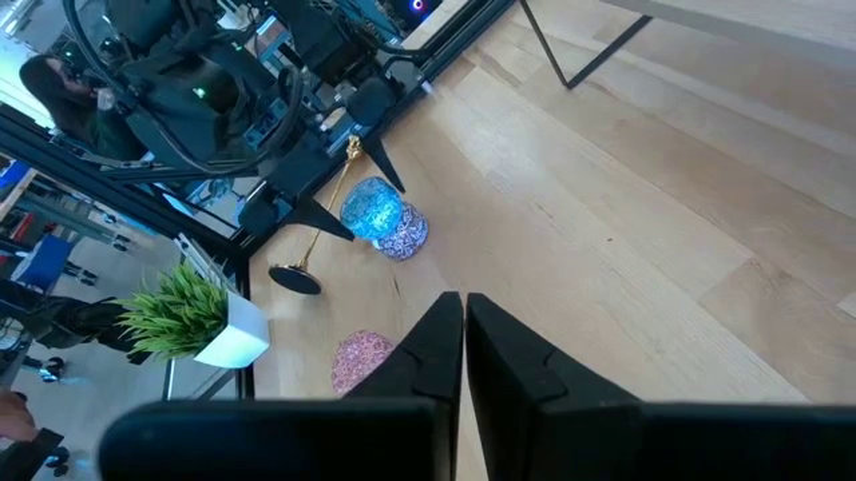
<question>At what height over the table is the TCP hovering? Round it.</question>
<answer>I'd estimate 22 cm.</answer>
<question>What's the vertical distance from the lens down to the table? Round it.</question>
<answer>The camera is at 30 cm.</answer>
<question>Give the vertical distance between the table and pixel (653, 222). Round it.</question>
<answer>It's 0 cm up.</answer>
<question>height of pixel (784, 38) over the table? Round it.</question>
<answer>Its height is 14 cm.</answer>
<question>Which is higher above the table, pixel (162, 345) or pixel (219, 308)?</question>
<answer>It's pixel (162, 345).</answer>
